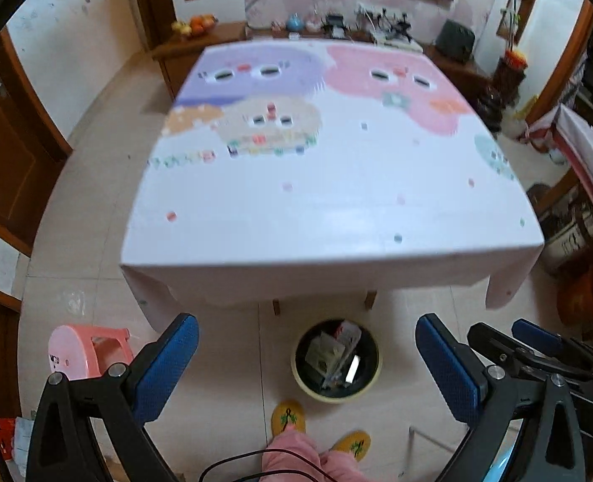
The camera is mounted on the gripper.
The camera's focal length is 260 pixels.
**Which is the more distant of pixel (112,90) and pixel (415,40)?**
Pixel (112,90).

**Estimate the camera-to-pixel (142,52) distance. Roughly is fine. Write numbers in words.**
Six feet.

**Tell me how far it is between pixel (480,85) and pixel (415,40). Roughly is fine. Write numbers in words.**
Two feet.

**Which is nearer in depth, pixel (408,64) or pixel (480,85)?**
Pixel (408,64).

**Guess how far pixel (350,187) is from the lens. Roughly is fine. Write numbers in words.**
One foot.

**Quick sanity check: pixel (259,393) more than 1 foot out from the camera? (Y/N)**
Y.

